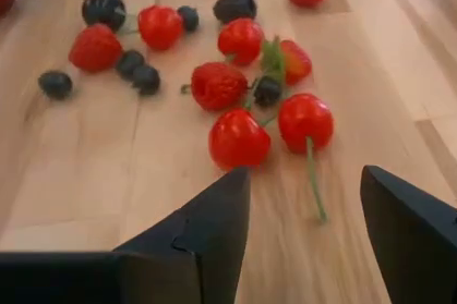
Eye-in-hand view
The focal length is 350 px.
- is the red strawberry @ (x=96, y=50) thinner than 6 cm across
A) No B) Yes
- B) Yes
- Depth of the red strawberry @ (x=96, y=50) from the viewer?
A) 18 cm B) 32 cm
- A) 18 cm
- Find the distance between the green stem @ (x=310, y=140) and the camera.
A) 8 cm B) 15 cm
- B) 15 cm
